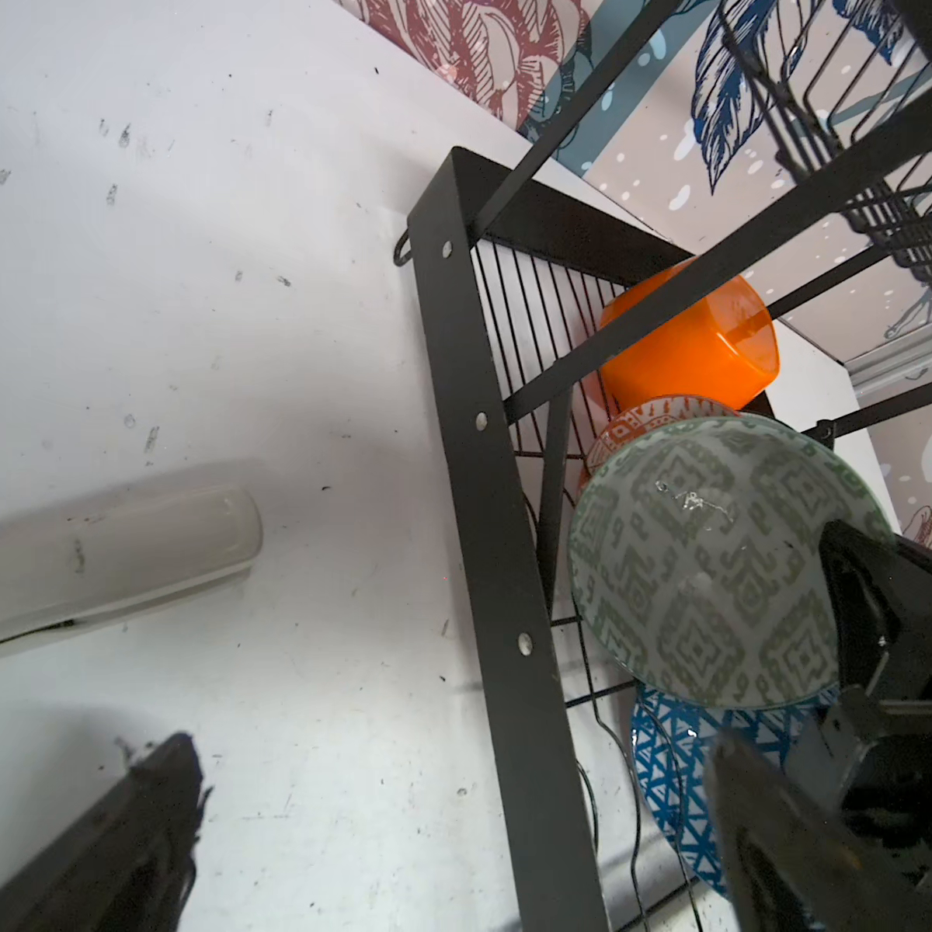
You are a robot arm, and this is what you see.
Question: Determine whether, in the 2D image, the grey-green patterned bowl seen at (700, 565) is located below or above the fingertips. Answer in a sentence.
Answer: In the 2D image, the grey-green patterned bowl seen at (700, 565) is above the fingertips.

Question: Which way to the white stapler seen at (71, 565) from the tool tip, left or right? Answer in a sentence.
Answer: In the photo, the white stapler seen at (71, 565) is found to the left of the gripper.

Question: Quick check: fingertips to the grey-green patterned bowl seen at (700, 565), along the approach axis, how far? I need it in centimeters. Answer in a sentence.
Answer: To be level with the grey-green patterned bowl seen at (700, 565), the gripper must still advance 14.3 cm.

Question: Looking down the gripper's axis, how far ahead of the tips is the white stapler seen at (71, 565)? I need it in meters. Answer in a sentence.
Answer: The remaining forward travel before the fingers are even with the white stapler seen at (71, 565) is 0.067 m.

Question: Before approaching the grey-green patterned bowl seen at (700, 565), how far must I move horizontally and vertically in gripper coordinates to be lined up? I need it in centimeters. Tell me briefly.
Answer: The gripper should go 12.4 cm right and 7.2 cm down.

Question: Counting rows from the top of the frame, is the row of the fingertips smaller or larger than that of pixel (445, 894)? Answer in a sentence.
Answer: The row number is smaller for the fingertips.

